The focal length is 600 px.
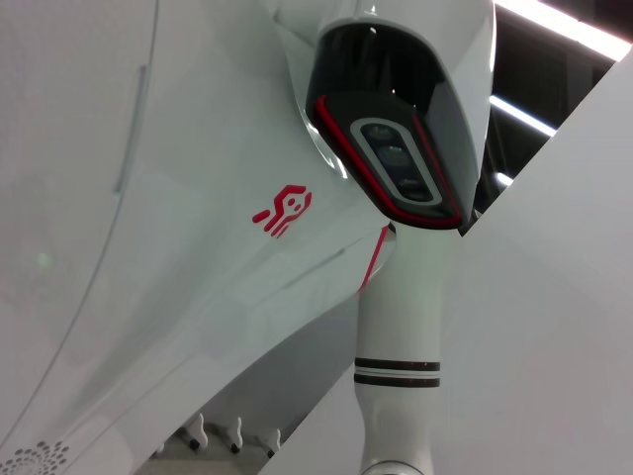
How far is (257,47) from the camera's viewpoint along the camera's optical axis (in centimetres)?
22.9

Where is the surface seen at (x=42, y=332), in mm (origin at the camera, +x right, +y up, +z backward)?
(-112, -37, -242)

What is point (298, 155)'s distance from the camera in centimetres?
27.2

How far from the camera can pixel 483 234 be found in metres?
0.86

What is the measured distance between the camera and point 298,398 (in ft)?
9.26

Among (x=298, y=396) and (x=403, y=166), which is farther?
(x=298, y=396)

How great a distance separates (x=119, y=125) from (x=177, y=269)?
3.16 inches

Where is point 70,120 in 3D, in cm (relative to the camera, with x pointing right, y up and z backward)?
(-8.3, 3.9, -19.9)

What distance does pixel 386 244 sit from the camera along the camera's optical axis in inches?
17.08

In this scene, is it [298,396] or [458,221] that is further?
[298,396]

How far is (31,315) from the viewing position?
0.23 metres

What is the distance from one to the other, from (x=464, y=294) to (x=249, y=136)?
654 millimetres

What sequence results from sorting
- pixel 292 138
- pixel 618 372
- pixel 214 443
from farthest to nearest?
pixel 214 443 → pixel 618 372 → pixel 292 138

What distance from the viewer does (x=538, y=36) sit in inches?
129.37

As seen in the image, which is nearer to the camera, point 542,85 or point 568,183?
point 568,183

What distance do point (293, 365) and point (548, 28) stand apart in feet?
7.17

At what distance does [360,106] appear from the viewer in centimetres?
22.5

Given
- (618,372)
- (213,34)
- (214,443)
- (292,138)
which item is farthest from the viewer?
(214,443)

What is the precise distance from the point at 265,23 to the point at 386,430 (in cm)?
35.1

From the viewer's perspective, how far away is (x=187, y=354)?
0.33 m

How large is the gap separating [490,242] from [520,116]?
136.14 inches

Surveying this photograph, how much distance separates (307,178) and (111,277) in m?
0.10

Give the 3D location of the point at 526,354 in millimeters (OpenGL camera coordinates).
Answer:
(266, -150, -786)
